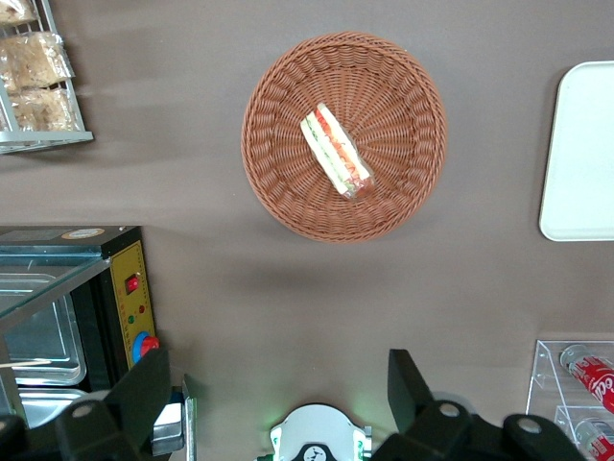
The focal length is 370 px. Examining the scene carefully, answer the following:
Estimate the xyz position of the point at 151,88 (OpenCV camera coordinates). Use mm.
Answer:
(-249, -230, 582)

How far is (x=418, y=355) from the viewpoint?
0.683 m

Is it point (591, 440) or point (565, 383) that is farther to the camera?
point (565, 383)

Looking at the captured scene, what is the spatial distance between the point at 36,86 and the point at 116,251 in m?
0.266

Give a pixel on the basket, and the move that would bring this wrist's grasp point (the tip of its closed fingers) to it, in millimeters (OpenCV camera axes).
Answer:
(403, 106), offset (151, -244, 387)

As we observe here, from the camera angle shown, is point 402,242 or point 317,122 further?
point 402,242

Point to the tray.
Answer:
[585,154]

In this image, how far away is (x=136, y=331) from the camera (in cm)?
62.2

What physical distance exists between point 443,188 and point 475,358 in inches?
12.71

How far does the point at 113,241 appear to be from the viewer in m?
0.562

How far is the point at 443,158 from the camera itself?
52.9cm

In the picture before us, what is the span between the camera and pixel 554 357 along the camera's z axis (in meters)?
0.664

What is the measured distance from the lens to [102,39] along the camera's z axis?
56.6cm

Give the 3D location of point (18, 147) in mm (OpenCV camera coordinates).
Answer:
(-456, -138, 580)

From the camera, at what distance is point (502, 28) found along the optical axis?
0.527 meters

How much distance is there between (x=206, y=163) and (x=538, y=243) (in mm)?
562

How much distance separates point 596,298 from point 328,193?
49.1 centimetres

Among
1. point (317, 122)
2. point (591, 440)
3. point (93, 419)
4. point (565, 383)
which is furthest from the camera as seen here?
point (565, 383)

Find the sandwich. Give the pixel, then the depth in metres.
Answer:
(336, 151), 0.495 metres

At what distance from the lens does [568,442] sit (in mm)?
91
